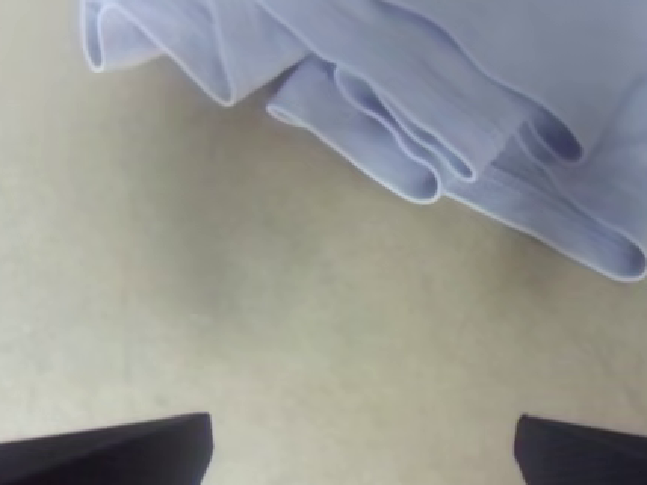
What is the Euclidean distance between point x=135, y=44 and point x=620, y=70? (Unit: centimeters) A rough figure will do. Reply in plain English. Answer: The direct distance between point x=135, y=44 and point x=620, y=70 works out to 17 centimeters.
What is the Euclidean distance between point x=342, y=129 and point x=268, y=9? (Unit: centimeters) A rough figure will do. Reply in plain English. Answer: The direct distance between point x=342, y=129 and point x=268, y=9 works out to 4 centimeters.
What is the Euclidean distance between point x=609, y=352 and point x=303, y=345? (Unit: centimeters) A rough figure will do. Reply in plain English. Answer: The direct distance between point x=609, y=352 and point x=303, y=345 works out to 10 centimeters.
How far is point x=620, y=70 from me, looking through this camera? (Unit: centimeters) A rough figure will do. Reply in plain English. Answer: Relative to the camera, point x=620, y=70 sits at a depth of 17 centimeters.
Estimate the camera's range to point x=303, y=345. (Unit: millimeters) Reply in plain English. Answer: Measured from the camera, point x=303, y=345 is 142 millimeters away.
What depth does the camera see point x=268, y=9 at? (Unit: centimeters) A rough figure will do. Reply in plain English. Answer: The range from the camera to point x=268, y=9 is 14 centimeters.
